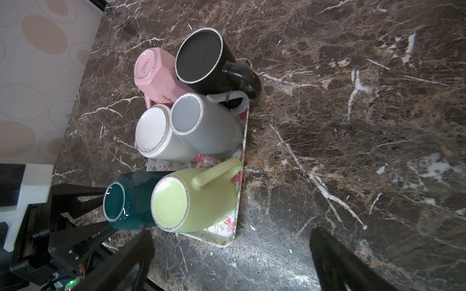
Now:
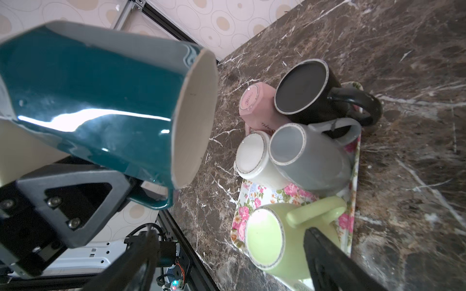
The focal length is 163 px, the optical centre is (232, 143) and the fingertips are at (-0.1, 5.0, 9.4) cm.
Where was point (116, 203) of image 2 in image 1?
out of view
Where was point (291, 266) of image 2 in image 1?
[196, 220]
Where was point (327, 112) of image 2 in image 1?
[224, 84]
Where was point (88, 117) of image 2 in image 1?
out of view
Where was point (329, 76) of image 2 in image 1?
[224, 49]
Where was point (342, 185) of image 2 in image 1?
[236, 147]
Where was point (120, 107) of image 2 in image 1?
out of view
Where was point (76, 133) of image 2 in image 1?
out of view
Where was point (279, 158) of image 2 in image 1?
[180, 128]
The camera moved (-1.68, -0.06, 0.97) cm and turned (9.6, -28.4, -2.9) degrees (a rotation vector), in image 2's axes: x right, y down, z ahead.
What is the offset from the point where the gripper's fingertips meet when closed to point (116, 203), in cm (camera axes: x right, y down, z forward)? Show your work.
Same point in image 1: out of view, so can't triangulate
Estimated depth ≈ 12.7 cm
Right of the camera ≈ -9.1 cm
Down from the camera ≈ 4.3 cm
From the fingertips = (right, down, depth) - fingertips = (-9.1, 4.3, 12.7) - (-0.1, 5.0, 9.4) = (-9.0, -0.7, 3.3) cm
Between the fingers? no
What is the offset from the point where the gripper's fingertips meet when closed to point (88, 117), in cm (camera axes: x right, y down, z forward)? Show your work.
Same point in image 1: out of view, so can't triangulate
Estimated depth ≈ 7.9 cm
Right of the camera = (x - centre x) * depth / focal length = (88 - 232) * 7.9 / 163 = -7.0 cm
Down from the camera = (y - centre y) * depth / focal length = (117 - 143) * 7.9 / 163 = -1.3 cm
From the fingertips = (right, down, depth) - fingertips = (-7.0, -1.3, 7.9) - (-0.1, 5.0, 9.4) = (-6.9, -6.3, -1.5) cm
Between the fingers? no
